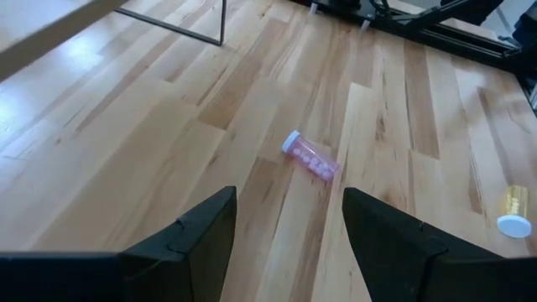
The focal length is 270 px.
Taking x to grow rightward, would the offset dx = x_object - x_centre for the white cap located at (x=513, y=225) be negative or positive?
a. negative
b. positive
b
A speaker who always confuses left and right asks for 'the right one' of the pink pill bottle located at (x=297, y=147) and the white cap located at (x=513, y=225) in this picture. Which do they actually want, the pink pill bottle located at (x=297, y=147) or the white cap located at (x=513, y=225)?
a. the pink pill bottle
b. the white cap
a
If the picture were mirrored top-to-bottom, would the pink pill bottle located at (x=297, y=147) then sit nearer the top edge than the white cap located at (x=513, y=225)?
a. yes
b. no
b
